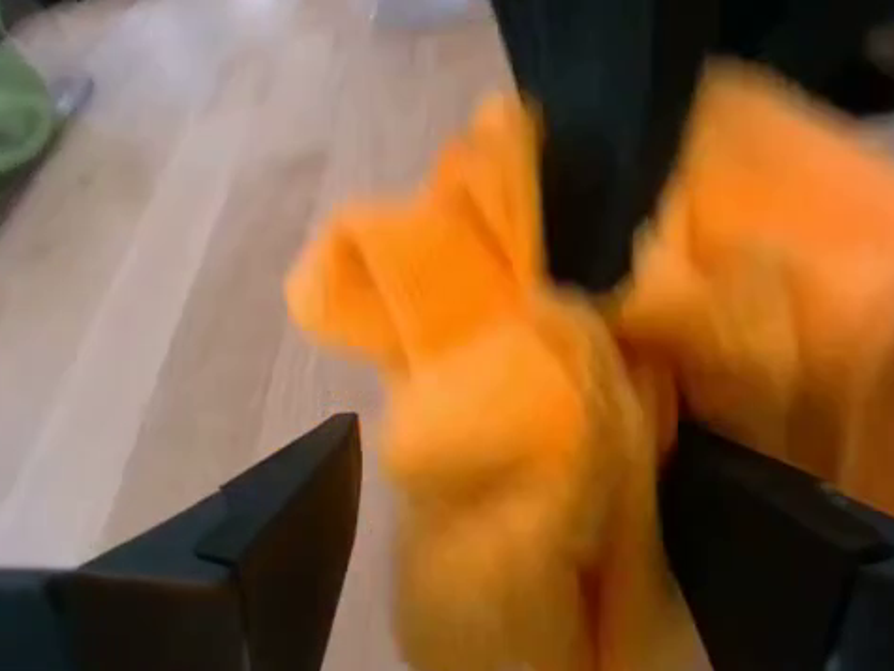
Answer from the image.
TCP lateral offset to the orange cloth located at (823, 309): 1.8 inches to the right
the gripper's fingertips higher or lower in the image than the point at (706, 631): higher
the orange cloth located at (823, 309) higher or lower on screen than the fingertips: higher
